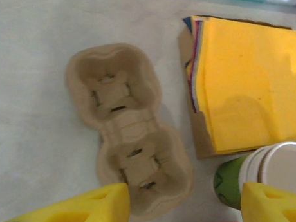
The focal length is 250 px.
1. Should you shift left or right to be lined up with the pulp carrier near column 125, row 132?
Left.
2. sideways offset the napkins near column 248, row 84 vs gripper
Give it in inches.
Right 4.1 inches.
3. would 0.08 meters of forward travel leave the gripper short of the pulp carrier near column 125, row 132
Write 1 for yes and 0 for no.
1
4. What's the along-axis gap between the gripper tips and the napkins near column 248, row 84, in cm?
Roughly 30.6 centimeters.
